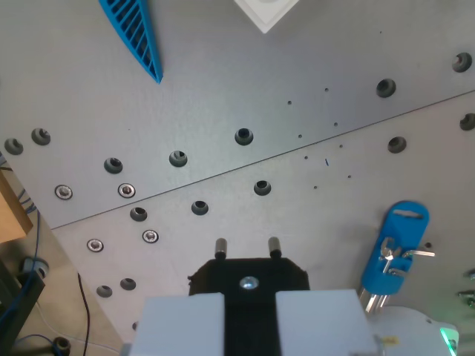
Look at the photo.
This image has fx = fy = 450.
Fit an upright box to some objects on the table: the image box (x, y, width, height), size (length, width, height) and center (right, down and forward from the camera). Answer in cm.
- blue hex key holder: [362, 201, 68, 94]; [10.9, 4.6, 2.3]; [17.2, 7.8, 49.5] cm

